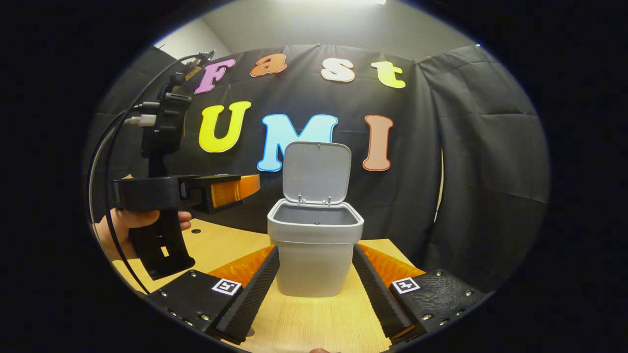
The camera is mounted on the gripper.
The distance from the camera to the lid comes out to 17 inches.
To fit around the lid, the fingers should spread 8 inches.
